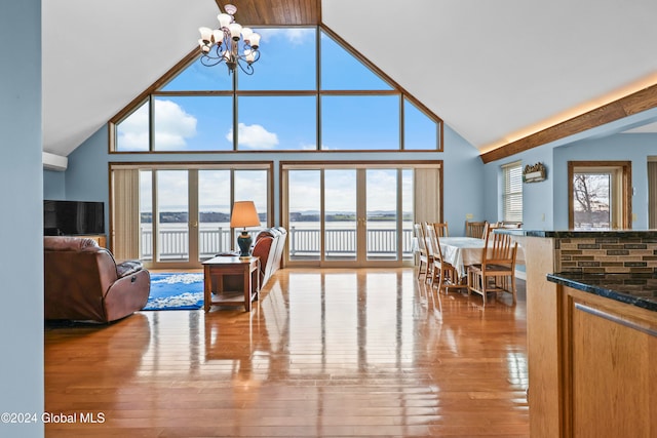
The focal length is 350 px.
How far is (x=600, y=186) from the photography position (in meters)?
5.50

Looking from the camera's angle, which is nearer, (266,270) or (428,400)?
(428,400)

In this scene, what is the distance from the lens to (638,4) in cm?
301

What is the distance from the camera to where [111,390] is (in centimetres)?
224

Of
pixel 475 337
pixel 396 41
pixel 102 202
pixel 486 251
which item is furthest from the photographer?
pixel 102 202

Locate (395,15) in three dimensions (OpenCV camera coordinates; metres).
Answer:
(0.99, -3.01, 5.15)

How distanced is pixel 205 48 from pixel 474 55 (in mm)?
3741

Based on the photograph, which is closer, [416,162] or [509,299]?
[509,299]

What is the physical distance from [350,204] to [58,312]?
206 inches

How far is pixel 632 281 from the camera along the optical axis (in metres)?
1.32

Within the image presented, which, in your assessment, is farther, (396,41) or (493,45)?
(396,41)

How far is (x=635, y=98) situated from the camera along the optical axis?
3.70 m

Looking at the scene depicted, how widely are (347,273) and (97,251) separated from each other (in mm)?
4261

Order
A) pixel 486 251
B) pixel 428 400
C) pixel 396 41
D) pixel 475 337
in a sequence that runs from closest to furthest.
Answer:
pixel 428 400, pixel 475 337, pixel 486 251, pixel 396 41

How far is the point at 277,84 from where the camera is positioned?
736cm

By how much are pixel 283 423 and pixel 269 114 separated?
6.48 m

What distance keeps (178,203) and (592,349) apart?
755cm

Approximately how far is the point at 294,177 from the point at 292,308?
3853 millimetres

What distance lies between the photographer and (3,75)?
112 centimetres

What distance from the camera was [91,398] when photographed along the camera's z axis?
2.14 metres

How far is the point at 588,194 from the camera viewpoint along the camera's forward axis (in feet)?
17.9

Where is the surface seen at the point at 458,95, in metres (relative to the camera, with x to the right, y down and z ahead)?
(2.20, -2.09, 5.90)

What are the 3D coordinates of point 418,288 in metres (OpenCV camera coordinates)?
(1.34, 1.04, 5.20)
